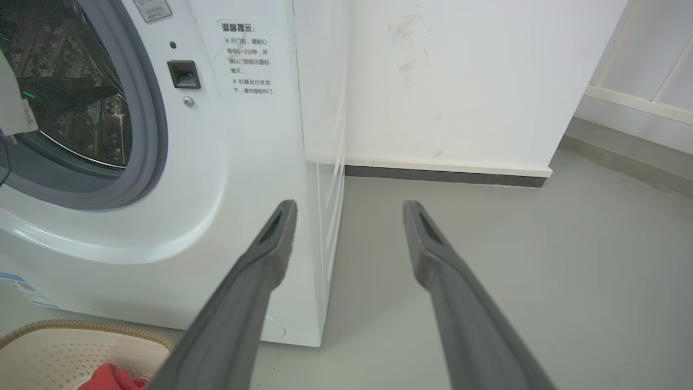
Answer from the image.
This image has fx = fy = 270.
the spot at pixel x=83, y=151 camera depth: 407mm
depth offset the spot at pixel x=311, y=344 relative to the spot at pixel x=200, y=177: 193mm
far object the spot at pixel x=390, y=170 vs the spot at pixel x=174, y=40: The spot at pixel x=390, y=170
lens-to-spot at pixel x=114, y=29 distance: 200mm
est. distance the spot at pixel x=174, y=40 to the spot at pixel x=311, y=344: 484mm
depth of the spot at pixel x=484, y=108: 774mm
